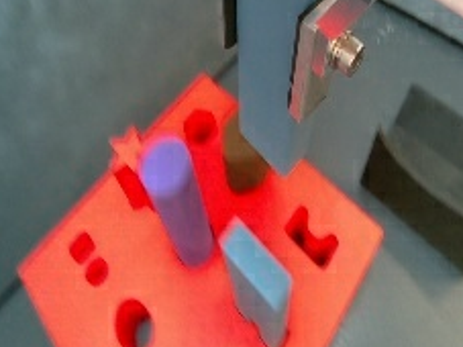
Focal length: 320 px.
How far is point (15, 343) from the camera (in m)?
0.300
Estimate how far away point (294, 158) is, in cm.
18.5
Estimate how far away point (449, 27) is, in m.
0.436
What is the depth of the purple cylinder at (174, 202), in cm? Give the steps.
Real size ~ 2.8 cm
Edge pixels: (158, 211), (198, 192)
Size in the image = sqrt((198 - 158)**2 + (211 - 192)**2) = 44 px
Distance = focal length * real size / size in the image = 320 * 2.8 / 44 = 20.4 cm
